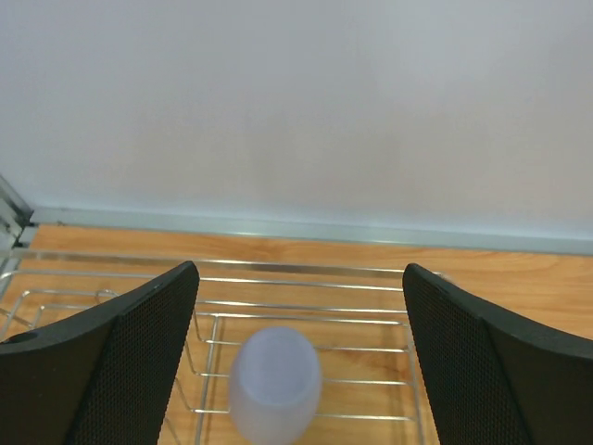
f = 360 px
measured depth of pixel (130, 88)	32 centimetres
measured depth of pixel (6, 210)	44 centimetres
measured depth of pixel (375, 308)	40 centimetres
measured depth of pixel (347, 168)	39 centimetres
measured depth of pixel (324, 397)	35 centimetres
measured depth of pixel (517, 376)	7 centimetres
